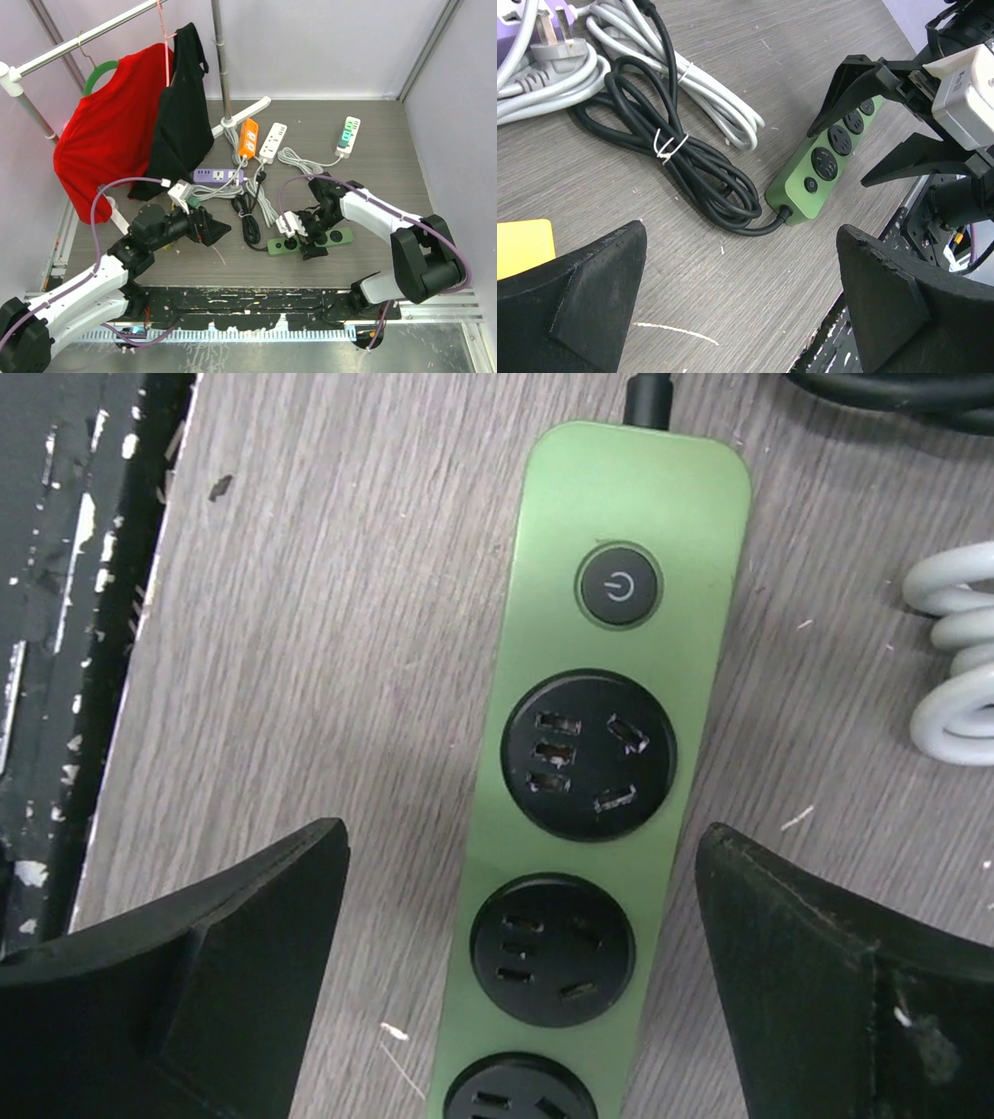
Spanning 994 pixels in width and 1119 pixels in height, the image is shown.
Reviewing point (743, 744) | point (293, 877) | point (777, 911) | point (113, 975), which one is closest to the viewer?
point (113, 975)

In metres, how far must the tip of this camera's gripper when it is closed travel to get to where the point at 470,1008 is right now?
0.042

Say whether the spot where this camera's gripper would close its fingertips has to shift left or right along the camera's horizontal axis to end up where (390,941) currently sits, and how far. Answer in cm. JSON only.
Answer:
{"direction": "left", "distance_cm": 3.3}

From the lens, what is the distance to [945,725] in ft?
0.459

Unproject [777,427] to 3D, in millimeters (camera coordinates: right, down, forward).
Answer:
(65, -74, 153)

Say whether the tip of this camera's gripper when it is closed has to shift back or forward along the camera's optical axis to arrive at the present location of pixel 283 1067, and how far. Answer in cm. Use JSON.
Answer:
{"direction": "back", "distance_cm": 3.5}

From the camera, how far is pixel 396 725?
0.174 m

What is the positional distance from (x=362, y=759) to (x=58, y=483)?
0.101 m

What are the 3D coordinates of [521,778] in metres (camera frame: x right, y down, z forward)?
(0.005, 0.007, 0.141)

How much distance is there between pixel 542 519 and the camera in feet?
0.439

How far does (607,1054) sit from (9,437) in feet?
0.679

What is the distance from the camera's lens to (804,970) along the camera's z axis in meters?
0.088

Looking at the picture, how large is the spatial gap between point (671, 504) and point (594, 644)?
0.031 meters

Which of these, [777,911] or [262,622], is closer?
[777,911]

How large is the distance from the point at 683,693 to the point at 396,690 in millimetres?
73

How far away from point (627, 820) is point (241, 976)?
79 millimetres

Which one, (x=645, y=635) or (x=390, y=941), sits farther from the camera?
(x=390, y=941)

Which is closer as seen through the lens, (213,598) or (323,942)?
(323,942)

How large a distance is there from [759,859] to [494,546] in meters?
0.096

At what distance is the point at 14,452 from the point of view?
171mm

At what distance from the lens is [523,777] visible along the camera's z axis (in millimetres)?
141

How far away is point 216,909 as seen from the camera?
9.5 centimetres

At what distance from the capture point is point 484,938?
148mm

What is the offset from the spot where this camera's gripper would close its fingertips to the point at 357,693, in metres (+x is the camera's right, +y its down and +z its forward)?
(-0.040, -0.033, 0.025)

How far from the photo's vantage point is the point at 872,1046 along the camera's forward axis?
0.227 feet

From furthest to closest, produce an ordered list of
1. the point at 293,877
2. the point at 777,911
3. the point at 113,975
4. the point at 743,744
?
the point at 743,744 → the point at 293,877 → the point at 777,911 → the point at 113,975

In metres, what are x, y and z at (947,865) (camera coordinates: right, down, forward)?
(0.116, 0.031, 0.166)
